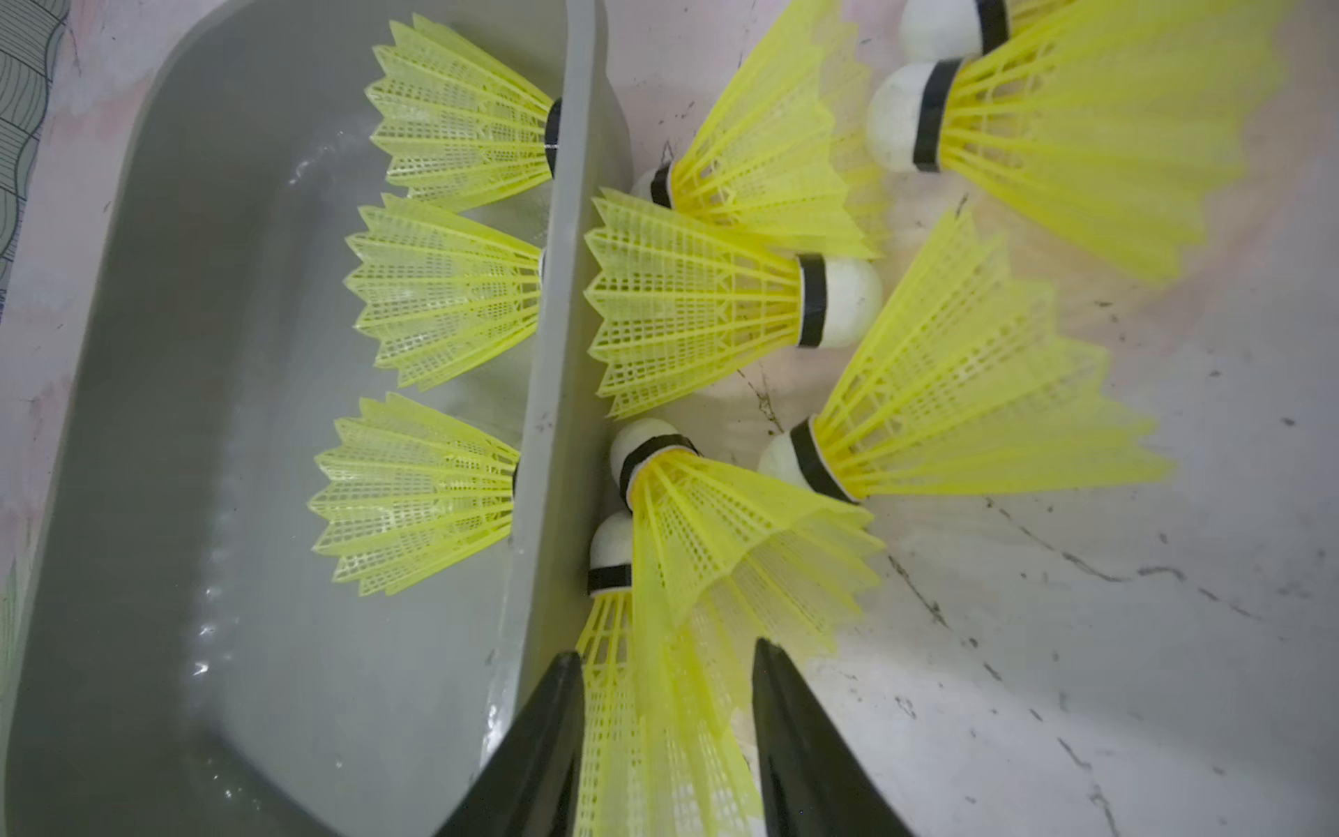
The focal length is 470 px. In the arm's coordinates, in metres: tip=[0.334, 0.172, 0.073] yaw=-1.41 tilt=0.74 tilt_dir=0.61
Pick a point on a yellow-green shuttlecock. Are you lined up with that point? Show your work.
Yellow-green shuttlecock: pixel (443, 280)
Where the gripper would land, going straight down: (733, 616)
Offset right in the picture ≈ -0.080 m
Offset up in the picture ≈ 0.097 m
Picture right, in the arm's axes = (cos(yaw), sin(yaw)) = (cos(-1.41), sin(-1.41)) = (0.160, -0.987)
Picture up, in the arm's axes = (-sin(yaw), cos(yaw)) = (0.987, 0.160)
Move = offset right · picture right + offset up · picture up = -0.080 · (0.160, -0.987) + 0.097 · (0.987, 0.160) = (0.083, 0.094) m
New position = tip + move = (0.334, 0.172) + (0.083, 0.094) = (0.417, 0.266) m
Length of the move = √(0.083² + 0.094²) = 0.125 m
Lined up (within 0.02 m)? 0.125 ≥ 0.02, so no
